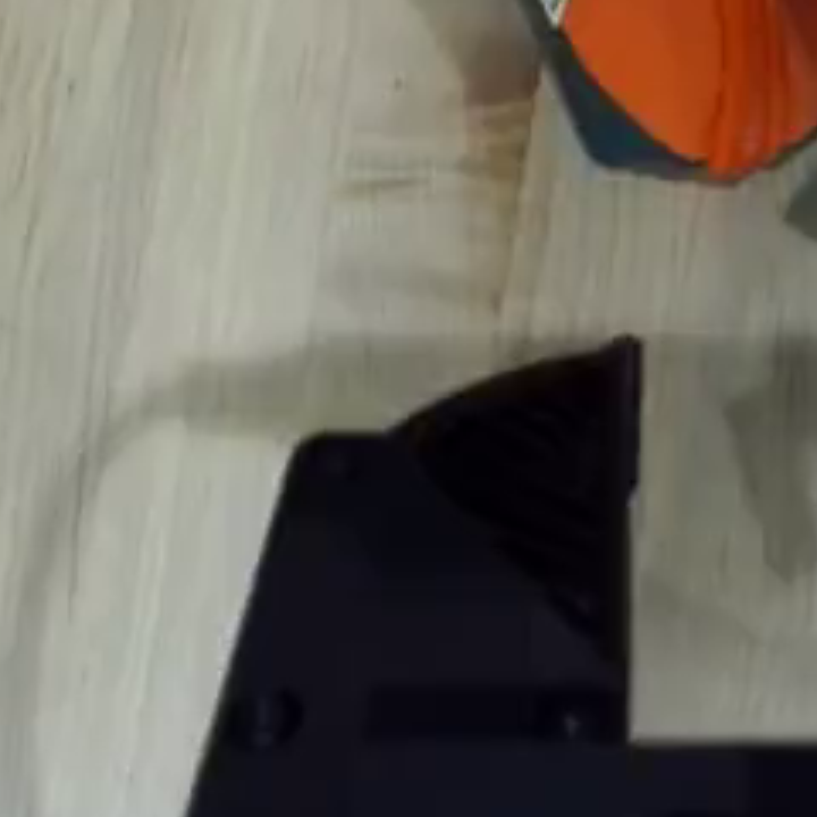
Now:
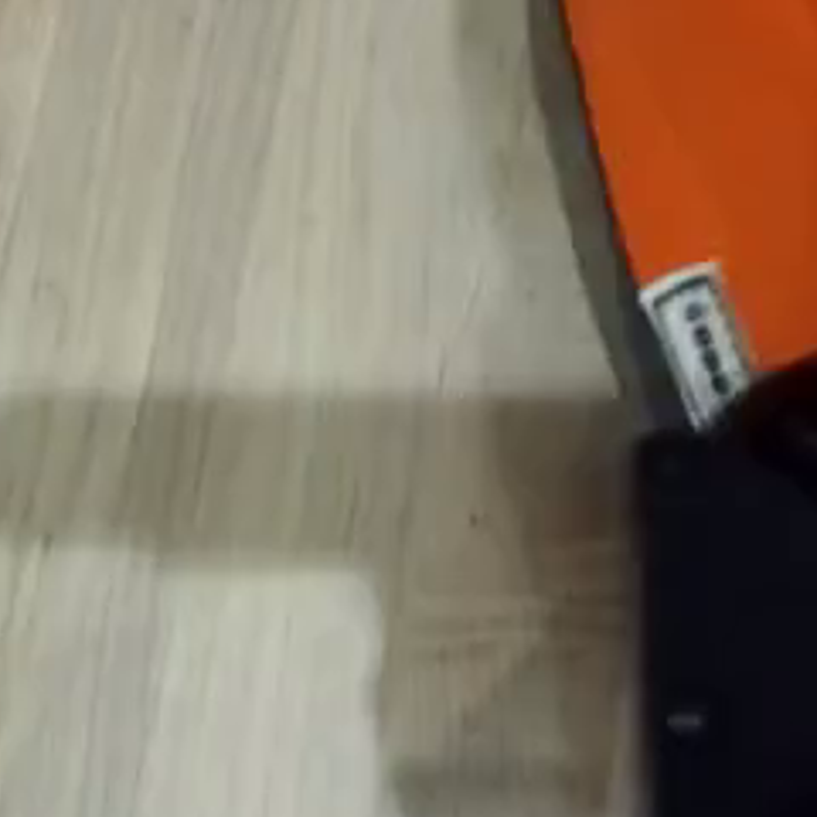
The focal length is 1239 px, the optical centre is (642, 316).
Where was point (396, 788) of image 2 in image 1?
[333, 283]
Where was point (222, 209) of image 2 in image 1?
out of view
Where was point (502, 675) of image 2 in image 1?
[419, 205]
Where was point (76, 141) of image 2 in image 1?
out of view
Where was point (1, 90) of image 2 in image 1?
out of view
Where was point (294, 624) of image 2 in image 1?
[256, 157]
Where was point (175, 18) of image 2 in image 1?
out of view
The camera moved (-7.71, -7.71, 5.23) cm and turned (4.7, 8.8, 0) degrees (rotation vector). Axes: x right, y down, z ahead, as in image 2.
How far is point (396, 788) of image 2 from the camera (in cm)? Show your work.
Match in image 1: (333, 283)
Lens distortion: small
Without the rotation = (333, 283) rotated by (-4.7, -8.8, 0) degrees = (120, 386)
Shift in y = 386 - 788 = -402 px
Pixels from centre = 386 - 316 = 70 px
Depth = (focal length × move down - pixels from centre × move ahead) / shift = (1239 × (-7.71) - 70 × 5.23) / (-402) = (-9552.69 - 366.1) / (-402) = -9918.79 / (-402) = 24.7 cm
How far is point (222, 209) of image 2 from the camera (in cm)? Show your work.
Match in image 1: out of view, so can't triangulate
Depth ≈ 26.0 cm
